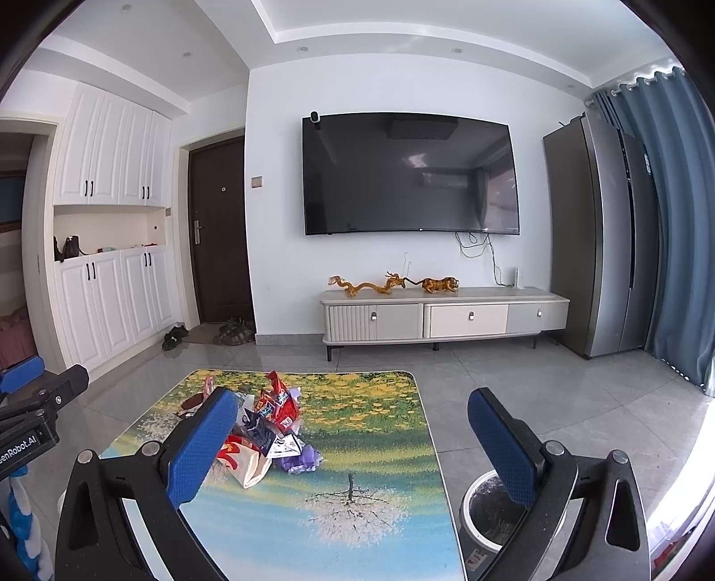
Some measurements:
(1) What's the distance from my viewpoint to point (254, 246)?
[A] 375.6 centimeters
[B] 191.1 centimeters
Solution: B
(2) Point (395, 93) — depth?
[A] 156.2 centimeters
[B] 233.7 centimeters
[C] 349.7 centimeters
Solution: A
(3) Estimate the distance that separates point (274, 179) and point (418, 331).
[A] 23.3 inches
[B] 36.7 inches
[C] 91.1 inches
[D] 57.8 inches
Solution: D
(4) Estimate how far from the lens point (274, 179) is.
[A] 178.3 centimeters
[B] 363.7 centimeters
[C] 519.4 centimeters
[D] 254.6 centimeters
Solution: A
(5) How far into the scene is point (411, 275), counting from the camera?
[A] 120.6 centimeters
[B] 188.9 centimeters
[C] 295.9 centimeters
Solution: B
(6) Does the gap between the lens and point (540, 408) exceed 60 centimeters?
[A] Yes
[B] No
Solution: A
